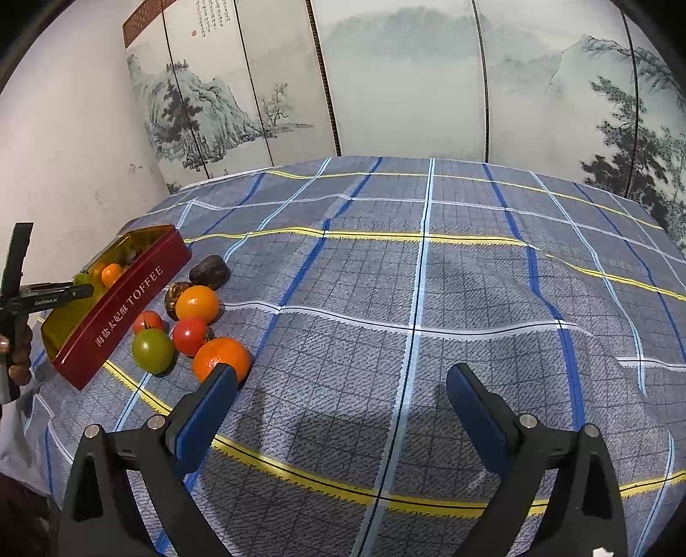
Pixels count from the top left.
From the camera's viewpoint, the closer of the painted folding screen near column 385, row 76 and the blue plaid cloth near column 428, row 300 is the blue plaid cloth.
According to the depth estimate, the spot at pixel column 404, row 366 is 15.0 cm from the camera.
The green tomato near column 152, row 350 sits 15.8 cm from the camera.
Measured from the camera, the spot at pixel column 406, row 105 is 63.3 cm away.
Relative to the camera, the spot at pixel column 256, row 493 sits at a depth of 10.2 cm.
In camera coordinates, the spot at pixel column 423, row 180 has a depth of 36.7 cm.
